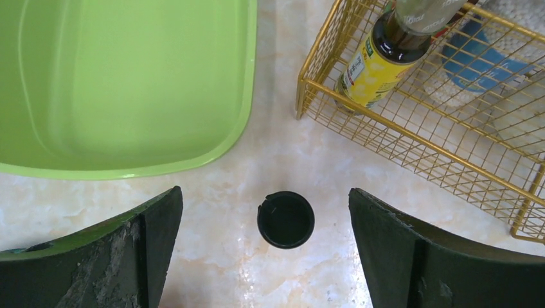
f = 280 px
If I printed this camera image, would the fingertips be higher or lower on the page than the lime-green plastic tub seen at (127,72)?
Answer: Lower
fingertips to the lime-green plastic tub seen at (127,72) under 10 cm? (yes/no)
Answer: No
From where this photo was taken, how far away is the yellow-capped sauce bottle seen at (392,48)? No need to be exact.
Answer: 17 cm
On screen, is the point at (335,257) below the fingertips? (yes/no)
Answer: Yes
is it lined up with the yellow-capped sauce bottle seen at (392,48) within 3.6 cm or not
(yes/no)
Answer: No
